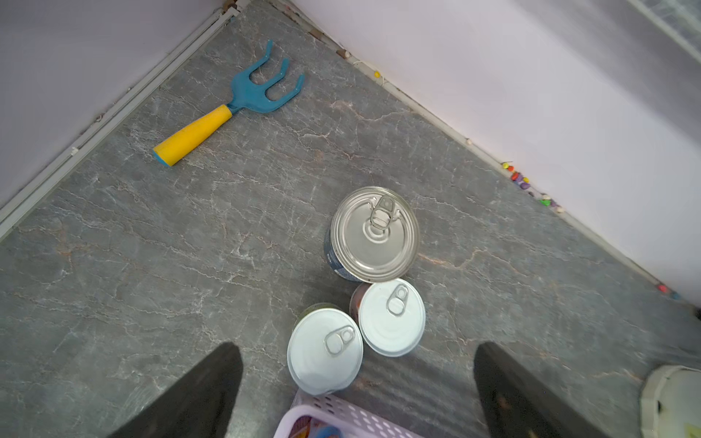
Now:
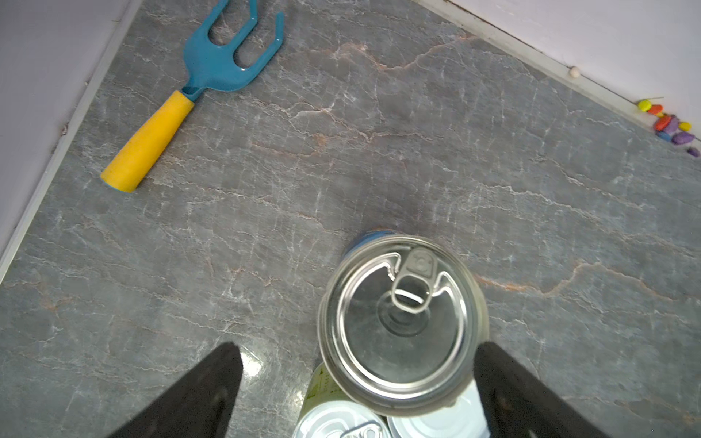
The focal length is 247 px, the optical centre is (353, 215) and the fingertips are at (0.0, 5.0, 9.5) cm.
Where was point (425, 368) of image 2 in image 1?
[386, 259]
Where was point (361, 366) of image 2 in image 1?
[352, 255]
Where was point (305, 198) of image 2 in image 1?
[304, 189]
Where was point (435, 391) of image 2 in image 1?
[392, 274]
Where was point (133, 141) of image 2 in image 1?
[185, 130]
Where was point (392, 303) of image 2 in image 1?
[370, 222]
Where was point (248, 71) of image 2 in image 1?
[274, 103]
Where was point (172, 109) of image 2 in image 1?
[218, 115]
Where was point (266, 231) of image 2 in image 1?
[273, 208]
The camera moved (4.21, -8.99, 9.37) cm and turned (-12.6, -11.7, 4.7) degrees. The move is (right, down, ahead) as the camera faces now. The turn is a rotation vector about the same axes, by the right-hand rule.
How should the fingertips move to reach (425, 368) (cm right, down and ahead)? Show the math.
Same point in image 1: (386, 259)
Lens distortion: small
Without the rotation = (386, 259) rotated by (12.6, 11.7, -4.7) degrees = (440, 200)
Shift in y = 200 - 368 = -168 px
Pixels from centre = 200 - 215 = -15 px
Depth = (focal length × move down - pixels from centre × move ahead) / shift = (247 × (-8.99) - (-15) × 9.37) / (-168) = (-2220.53 - (-140.55)) / (-168) = -2079.98 / (-168) = 12.4 cm
Right of the camera ≈ 3.6 cm
Down from the camera ≈ 7.2 cm
Offset = (right, down, depth) - fingertips = (3.6, 7.2, 12.4) - (0.0, 5.0, 9.5) = (3.6, 2.2, 2.9) cm
Between the fingers? no
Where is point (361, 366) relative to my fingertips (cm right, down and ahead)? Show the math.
Same point in image 1: (352, 255)
Lens distortion: small
Without the rotation = (352, 255) rotated by (12.6, 11.7, -4.7) degrees = (404, 198)
Shift in y = 198 - 366 = -168 px
Pixels from centre = 198 - 215 = -17 px
Depth = (focal length × move down - pixels from centre × move ahead) / shift = (247 × (-8.99) - (-17) × 9.37) / (-168) = (-2220.53 - (-159.29)) / (-168) = -2061.24 / (-168) = 12.3 cm
Right of the camera ≈ 0.4 cm
Down from the camera ≈ 7.0 cm
Offset = (right, down, depth) - fingertips = (0.4, 7.0, 12.3) - (0.0, 5.0, 9.5) = (0.4, 2.0, 2.8) cm
Between the fingers? no
